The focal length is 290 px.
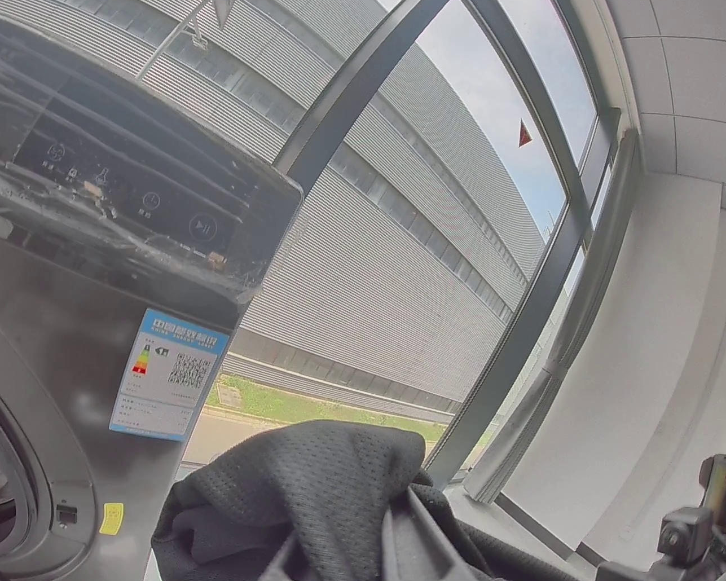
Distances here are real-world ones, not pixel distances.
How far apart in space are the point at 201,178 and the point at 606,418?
89.85 inches

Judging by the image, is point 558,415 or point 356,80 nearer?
point 356,80

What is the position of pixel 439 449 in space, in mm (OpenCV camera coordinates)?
(406, 836, 1390)

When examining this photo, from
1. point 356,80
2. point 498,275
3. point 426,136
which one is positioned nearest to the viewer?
point 356,80

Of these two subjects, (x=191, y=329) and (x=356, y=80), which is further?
(x=356, y=80)

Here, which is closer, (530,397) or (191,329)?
(191,329)

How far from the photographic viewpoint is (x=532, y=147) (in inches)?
50.59

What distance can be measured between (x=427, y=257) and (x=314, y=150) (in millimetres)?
557

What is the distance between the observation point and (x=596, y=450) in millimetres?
1402

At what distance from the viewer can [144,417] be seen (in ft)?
0.58

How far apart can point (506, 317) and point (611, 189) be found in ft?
4.12

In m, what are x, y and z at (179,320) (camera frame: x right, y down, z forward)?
(-0.126, 0.019, 0.180)

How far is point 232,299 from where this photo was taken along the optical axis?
20.0 centimetres

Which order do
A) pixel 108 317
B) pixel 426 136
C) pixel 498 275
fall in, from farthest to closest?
pixel 498 275
pixel 426 136
pixel 108 317

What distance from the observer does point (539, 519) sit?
142.6 centimetres

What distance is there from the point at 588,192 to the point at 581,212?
154mm

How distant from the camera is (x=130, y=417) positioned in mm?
169

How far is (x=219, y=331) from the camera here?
0.659 feet

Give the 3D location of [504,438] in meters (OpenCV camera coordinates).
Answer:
(0.905, 0.921, 1.613)

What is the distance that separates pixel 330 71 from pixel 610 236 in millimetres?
1886

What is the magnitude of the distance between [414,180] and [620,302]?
1.84 m

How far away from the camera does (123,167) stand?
13.2 cm

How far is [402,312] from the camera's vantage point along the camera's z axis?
3.387ft
